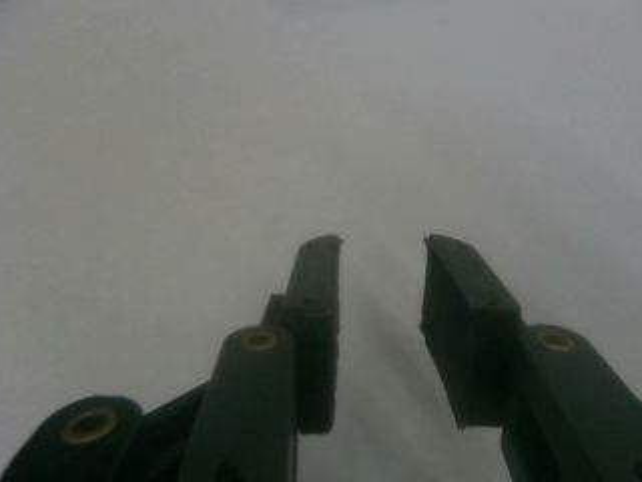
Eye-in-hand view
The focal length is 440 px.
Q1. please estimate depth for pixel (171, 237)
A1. 155 mm

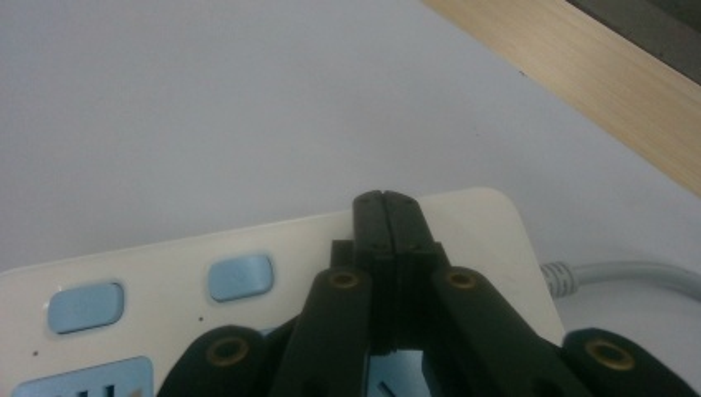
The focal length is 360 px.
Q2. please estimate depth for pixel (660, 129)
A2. 213 mm

